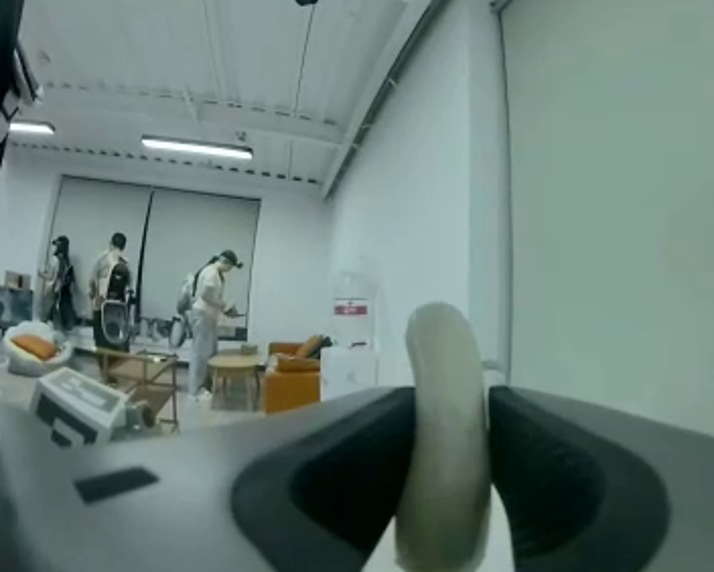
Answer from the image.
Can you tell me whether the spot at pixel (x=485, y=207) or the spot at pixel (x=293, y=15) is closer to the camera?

the spot at pixel (x=485, y=207)

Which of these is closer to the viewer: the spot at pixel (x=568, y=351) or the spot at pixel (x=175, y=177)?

the spot at pixel (x=568, y=351)

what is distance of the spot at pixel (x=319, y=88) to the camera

2.56 metres

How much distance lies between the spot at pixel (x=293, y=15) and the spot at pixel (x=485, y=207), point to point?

2.04 metres

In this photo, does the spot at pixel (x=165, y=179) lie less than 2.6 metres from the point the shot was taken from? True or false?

false

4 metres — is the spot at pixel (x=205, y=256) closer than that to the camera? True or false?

false

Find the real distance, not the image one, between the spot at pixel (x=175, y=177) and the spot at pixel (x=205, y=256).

1.38 metres

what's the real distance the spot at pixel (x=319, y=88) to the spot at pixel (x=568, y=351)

2.91 metres

